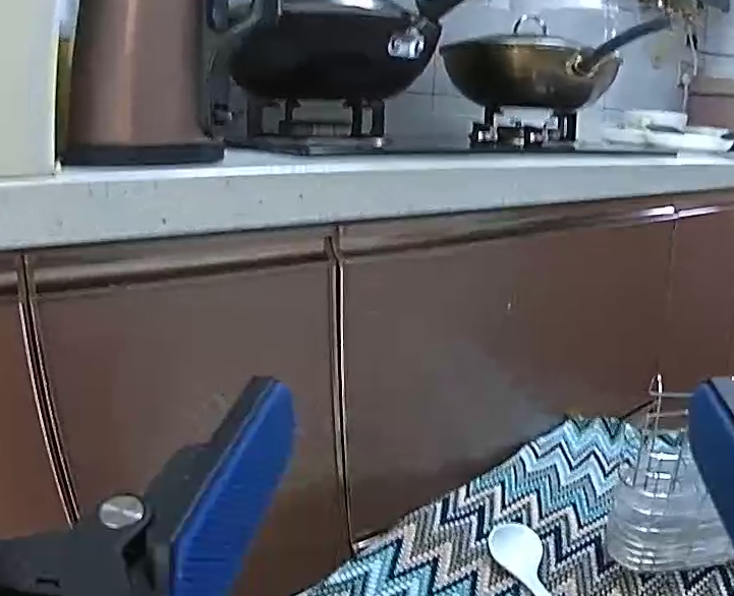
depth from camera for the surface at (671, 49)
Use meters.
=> approximately 1.678 meters
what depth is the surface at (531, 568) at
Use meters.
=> approximately 0.510 meters
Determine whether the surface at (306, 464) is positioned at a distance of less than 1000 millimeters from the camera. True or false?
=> true
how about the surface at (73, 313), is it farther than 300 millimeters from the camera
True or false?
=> true
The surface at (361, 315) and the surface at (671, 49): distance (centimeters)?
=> approximately 165.8 centimeters
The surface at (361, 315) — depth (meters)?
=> approximately 0.570 meters
